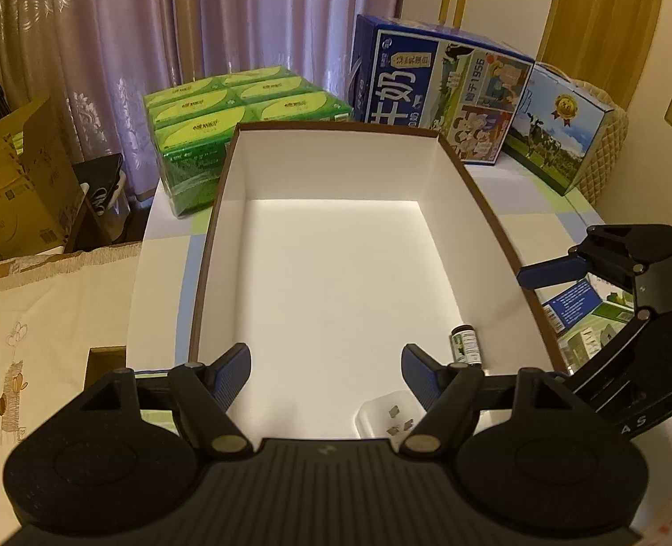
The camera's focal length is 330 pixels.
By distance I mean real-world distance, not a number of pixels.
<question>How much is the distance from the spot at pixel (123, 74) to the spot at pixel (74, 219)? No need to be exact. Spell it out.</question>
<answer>Sixty-eight centimetres</answer>
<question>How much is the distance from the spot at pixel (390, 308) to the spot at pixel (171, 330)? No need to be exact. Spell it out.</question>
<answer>Twenty-three centimetres</answer>
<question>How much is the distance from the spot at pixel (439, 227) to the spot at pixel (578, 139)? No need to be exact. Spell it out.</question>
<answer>Thirty-seven centimetres</answer>
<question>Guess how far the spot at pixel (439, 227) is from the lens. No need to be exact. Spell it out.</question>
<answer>Forty centimetres</answer>
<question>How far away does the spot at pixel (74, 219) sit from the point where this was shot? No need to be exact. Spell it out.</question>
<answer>Eighty-three centimetres</answer>
